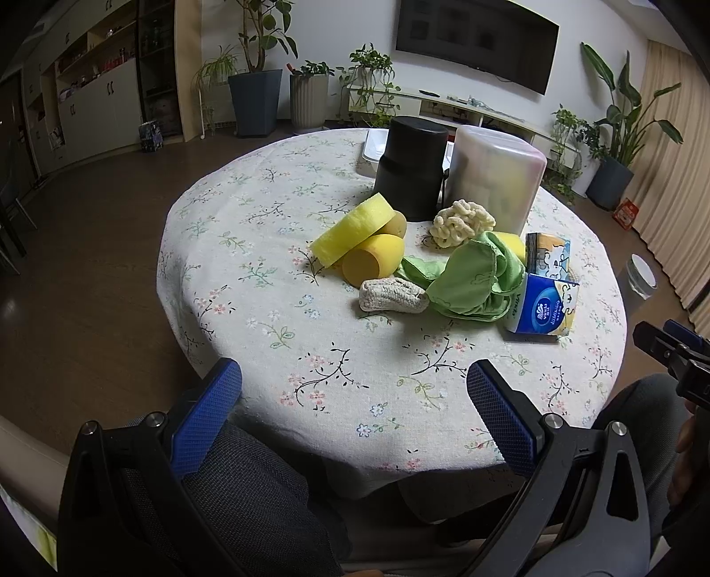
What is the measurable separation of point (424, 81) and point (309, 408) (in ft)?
7.704

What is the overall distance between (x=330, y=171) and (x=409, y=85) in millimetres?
1998

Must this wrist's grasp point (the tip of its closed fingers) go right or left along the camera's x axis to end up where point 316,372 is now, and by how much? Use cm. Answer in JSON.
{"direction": "left", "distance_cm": 2.5}

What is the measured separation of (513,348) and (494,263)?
111 millimetres

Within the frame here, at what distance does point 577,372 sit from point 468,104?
2146 mm

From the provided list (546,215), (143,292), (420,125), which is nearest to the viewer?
(420,125)

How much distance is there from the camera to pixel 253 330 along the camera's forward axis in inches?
7.85

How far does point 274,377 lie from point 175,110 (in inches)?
101.22

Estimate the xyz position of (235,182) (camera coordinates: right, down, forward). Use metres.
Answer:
(-0.173, -0.148, 0.357)

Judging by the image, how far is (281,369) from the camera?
0.180m

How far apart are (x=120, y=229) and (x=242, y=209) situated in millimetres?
1324

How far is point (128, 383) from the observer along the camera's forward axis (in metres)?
0.576

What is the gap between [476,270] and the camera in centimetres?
15.1

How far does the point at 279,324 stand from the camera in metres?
0.206

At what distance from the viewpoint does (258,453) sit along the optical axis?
136mm

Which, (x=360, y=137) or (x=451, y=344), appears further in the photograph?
(x=360, y=137)

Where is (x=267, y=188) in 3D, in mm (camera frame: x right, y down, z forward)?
(-116, -129, 347)

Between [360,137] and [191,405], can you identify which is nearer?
[191,405]

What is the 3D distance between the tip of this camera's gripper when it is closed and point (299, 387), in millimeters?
65

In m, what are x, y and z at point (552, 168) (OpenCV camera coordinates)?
(1.772, -1.022, 1.797)

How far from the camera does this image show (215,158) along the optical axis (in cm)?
154.2

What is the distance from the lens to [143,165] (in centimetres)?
155.1

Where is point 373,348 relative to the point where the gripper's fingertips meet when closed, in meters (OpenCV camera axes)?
(0.016, 0.013, 0.069)

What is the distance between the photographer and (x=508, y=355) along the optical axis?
0.200 metres

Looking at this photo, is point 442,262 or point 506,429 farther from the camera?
point 442,262

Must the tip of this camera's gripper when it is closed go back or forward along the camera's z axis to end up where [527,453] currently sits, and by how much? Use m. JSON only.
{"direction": "back", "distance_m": 0.076}

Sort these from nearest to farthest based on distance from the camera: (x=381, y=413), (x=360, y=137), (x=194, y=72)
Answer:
(x=381, y=413) < (x=360, y=137) < (x=194, y=72)
